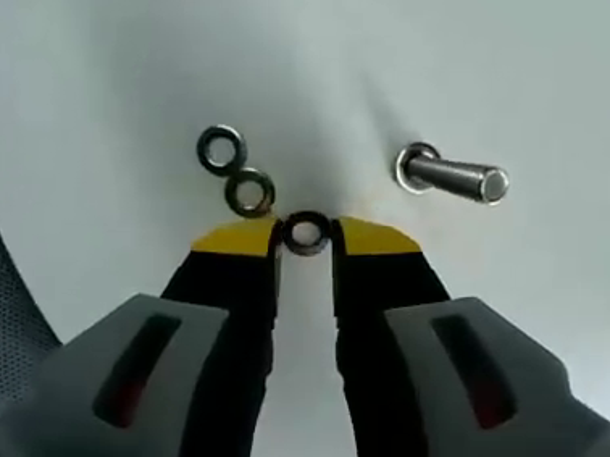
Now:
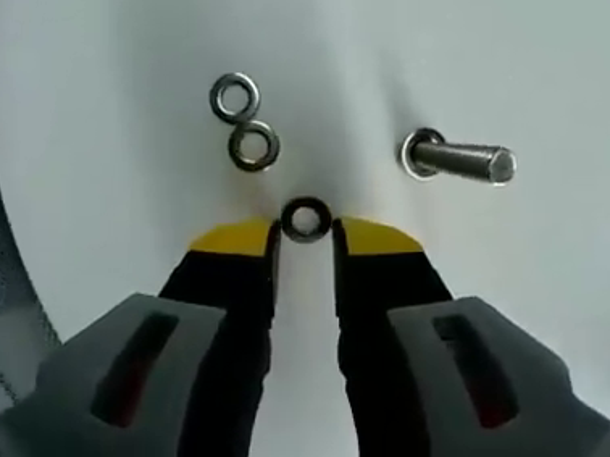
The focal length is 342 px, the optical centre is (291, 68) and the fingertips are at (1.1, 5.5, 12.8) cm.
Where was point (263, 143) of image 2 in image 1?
[258, 189]
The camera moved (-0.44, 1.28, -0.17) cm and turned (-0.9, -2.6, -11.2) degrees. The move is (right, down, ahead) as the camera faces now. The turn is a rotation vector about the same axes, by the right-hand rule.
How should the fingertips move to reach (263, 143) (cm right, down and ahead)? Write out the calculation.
Same point in image 1: (258, 189)
Lens distortion: too large to triangulate
Depth ≈ 12.8 cm
Right of the camera = (x − centre x) × depth ÷ focal length = (263 − 291) × 12.8 ÷ 342 = -1.0 cm
Down from the camera = (y − centre y) × depth ÷ focal length = (143 − 68) × 12.8 ÷ 342 = 2.8 cm
From the fingertips = (right, down, depth) − fingertips = (-1.0, 2.8, 12.8) − (1.1, 5.5, 12.8) = (-2.1, -2.7, 0.0) cm
Is that point where the fingertips would close? no
